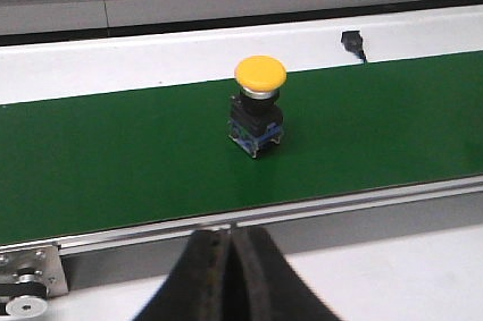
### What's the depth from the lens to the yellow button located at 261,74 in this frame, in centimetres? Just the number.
38.9

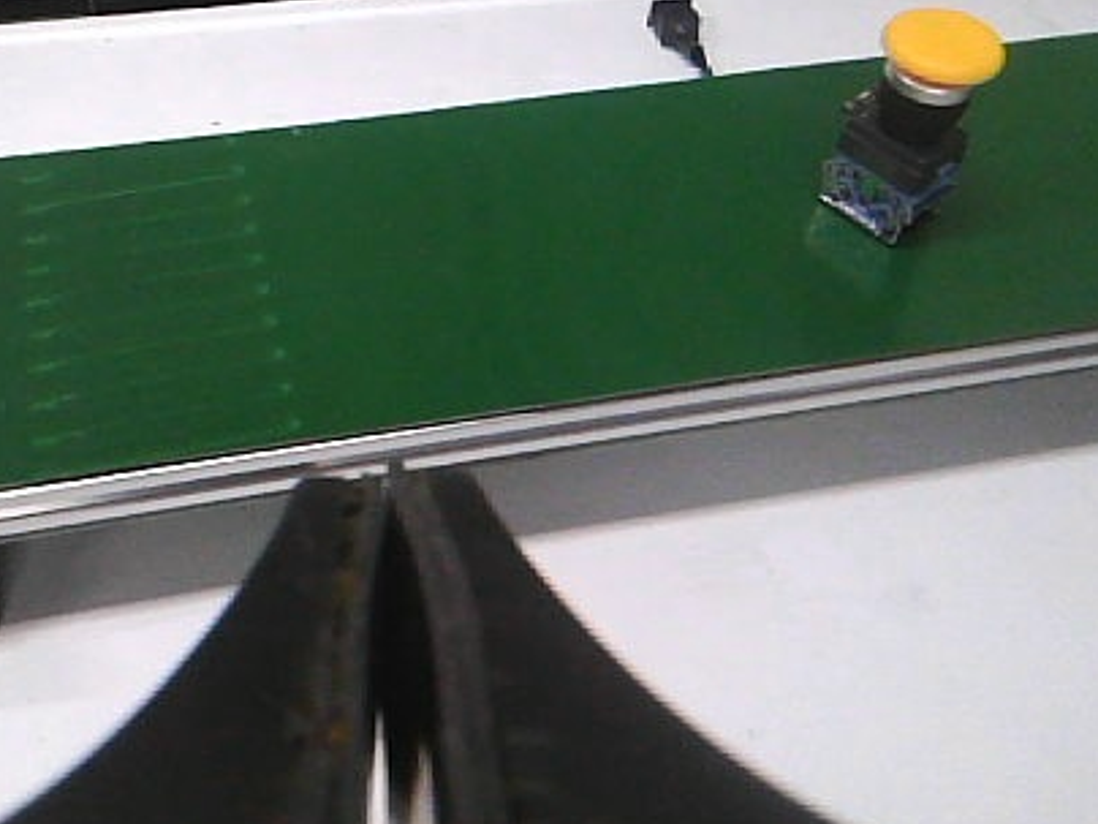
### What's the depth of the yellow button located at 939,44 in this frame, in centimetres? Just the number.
41.3

